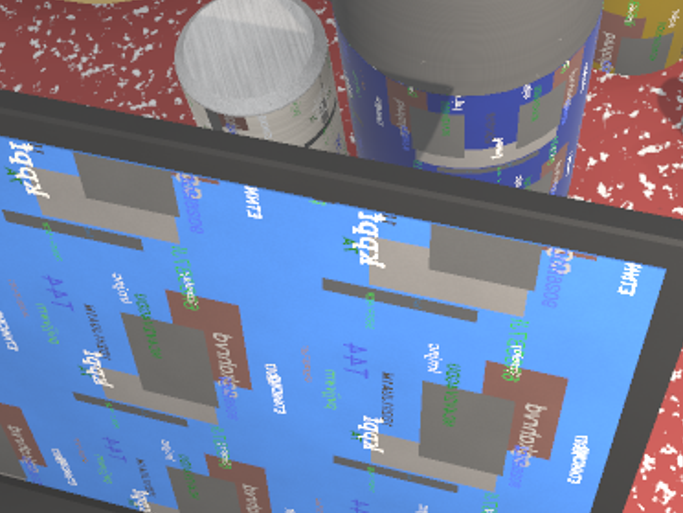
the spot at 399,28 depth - 30.4 centimeters
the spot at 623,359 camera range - 26.4 centimeters
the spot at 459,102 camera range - 32.9 centimeters
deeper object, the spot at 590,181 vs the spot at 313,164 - the spot at 590,181
